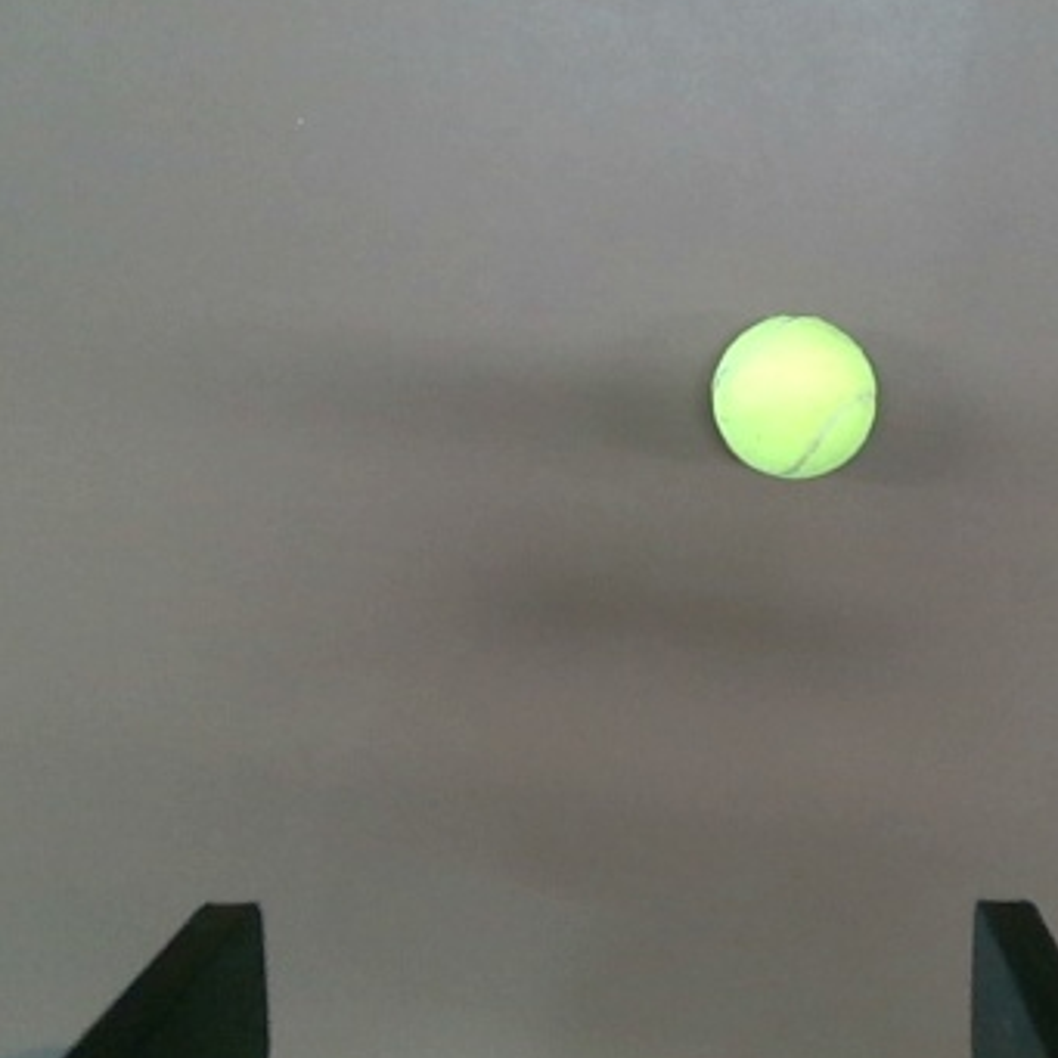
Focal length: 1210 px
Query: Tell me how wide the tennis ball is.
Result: 0.063 meters
